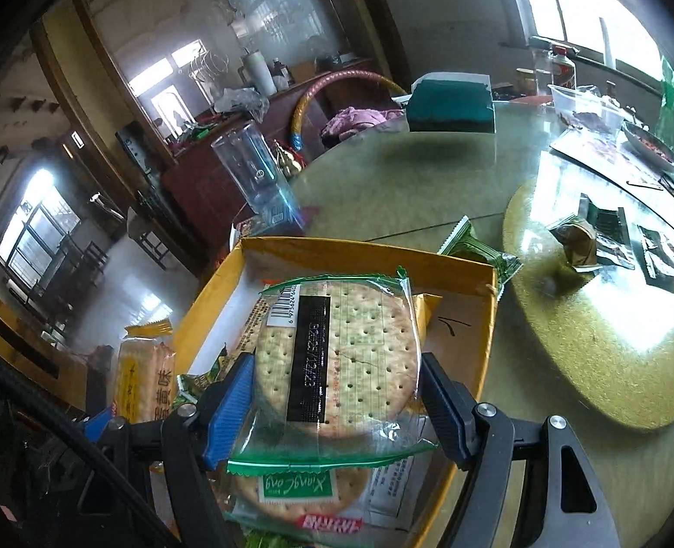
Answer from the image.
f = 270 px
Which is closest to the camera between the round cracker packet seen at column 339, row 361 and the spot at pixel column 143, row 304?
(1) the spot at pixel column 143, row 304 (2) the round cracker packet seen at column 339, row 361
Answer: 2
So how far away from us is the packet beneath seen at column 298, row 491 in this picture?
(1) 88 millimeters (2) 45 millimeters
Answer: 1
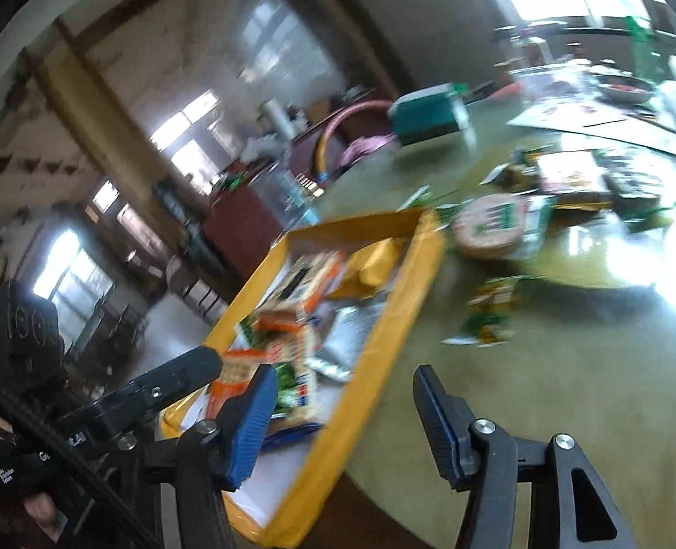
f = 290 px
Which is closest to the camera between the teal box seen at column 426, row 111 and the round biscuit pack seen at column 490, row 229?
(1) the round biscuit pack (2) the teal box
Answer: 1
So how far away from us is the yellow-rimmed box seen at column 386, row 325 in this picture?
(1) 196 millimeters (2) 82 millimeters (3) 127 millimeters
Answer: 1
